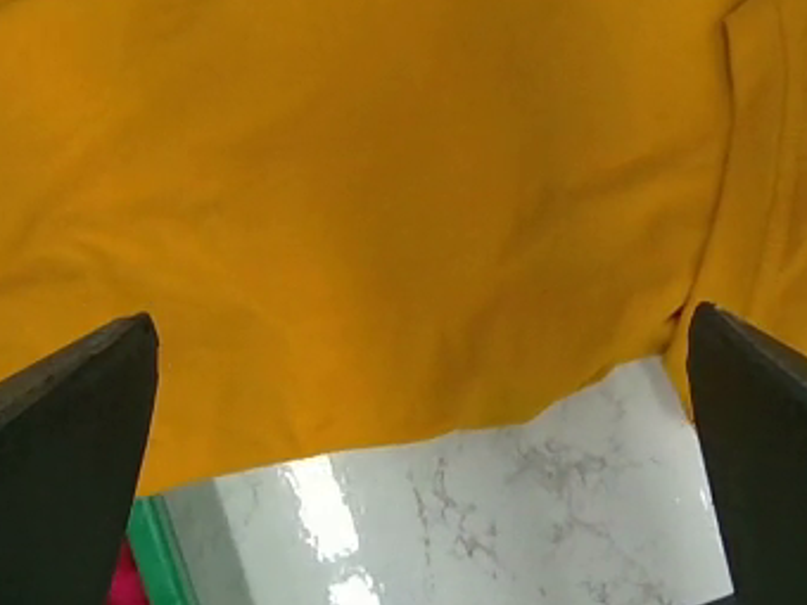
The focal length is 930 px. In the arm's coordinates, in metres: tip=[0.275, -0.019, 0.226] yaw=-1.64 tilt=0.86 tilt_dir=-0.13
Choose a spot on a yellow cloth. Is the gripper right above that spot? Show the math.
Yellow cloth: pixel (418, 138)
Where the gripper would land: (389, 254)
Gap right in the image ≈ 0.012 m
Gap up in the image ≈ 0.044 m
Image right, in the arm's axes = (cos(yaw), sin(yaw)) = (cos(-1.64), sin(-1.64)) = (-0.069, -0.998)
Image up, in the arm's axes = (-sin(yaw), cos(yaw)) = (0.998, -0.069)
Move = gap right * image right + gap up * image up = 0.012 * (-0.069, -0.998) + 0.044 * (0.998, -0.069) = (0.043, -0.015) m
Target = tip + move = (0.275, -0.019) + (0.043, -0.015) = (0.318, -0.034) m
Length of the move = sqrt(0.043^2 + (-0.015)^2) = 0.046 m
Lined up (within 0.02 m)? 0.046 >= 0.02, so no
